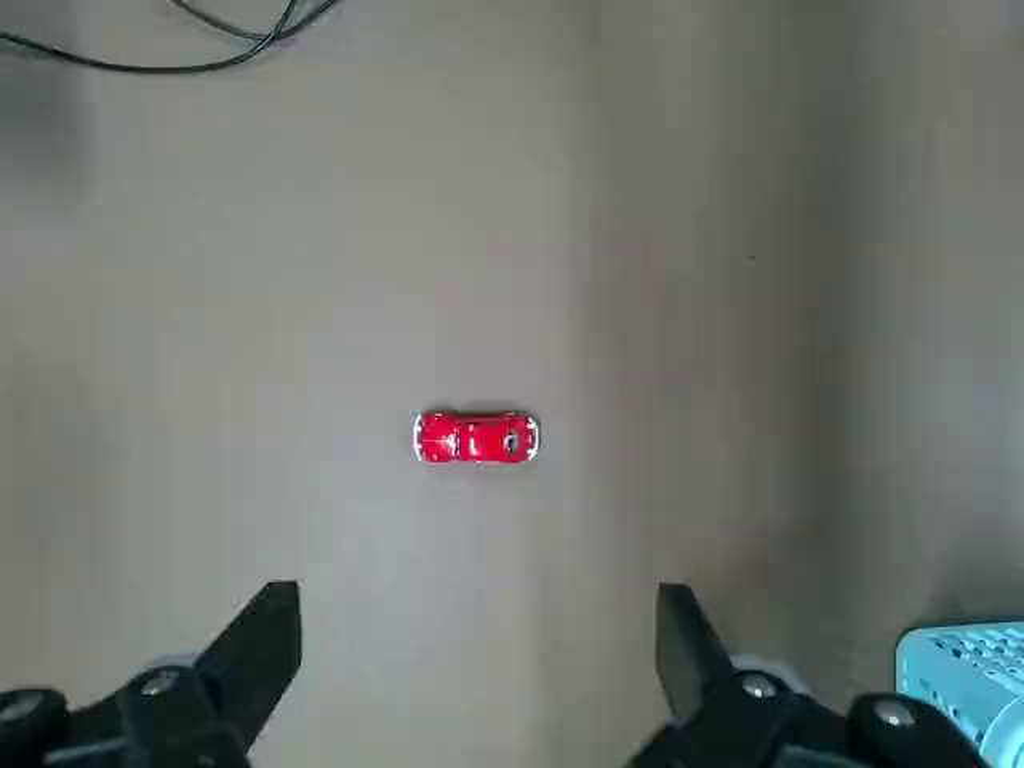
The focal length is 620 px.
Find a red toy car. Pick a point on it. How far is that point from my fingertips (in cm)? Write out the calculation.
Where the fingertips would meet: at (481, 594), depth ≈ 15.6 cm
Red toy car: at (482, 439), depth ≈ 57.7 cm
Ahead = object depth - fingertip depth = 57.7 - 15.6 = 42.1 cm
Right of the fingertips ≈ -2.2 cm
Down from the fingertips ≈ -0.8 cm
Straight-line distance = √(ahead² + right² + down²) = √(42.1² + (-2.2)² + (-0.8)²) = 42.2 cm
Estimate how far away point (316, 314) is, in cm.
59.1
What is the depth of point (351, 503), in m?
0.611
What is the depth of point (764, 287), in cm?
58.9
